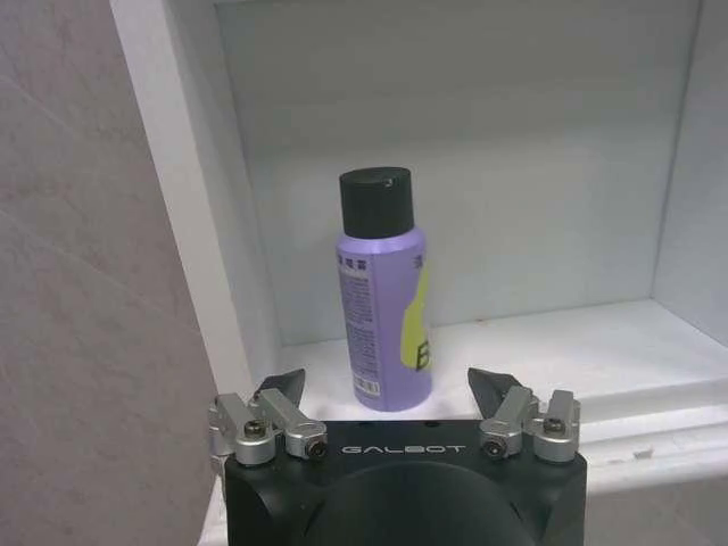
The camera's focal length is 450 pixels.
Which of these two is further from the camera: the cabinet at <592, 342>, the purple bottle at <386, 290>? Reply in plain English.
Depth comparison of the cabinet at <592, 342> and the purple bottle at <386, 290>: the farther is the cabinet.
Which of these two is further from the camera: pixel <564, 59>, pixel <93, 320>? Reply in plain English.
Depth comparison of pixel <564, 59> and pixel <93, 320>: the farther is pixel <93, 320>.
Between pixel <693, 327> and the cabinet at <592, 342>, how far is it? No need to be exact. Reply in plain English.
The estimated distance from pixel <693, 327> to the cabinet at <592, 342> is 0.07 m.
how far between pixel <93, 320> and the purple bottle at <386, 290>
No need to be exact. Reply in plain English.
Measured point to point, pixel <93, 320> and the purple bottle at <386, 290> are 0.21 m apart.
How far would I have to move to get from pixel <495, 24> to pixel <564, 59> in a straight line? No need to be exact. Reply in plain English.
The straight-line distance between pixel <495, 24> and pixel <564, 59> is 0.05 m.
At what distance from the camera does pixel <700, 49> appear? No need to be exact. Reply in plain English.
The camera sees pixel <700, 49> at a depth of 0.25 m.
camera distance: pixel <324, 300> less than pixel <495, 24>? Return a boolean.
False
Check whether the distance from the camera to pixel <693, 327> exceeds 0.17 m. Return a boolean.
True
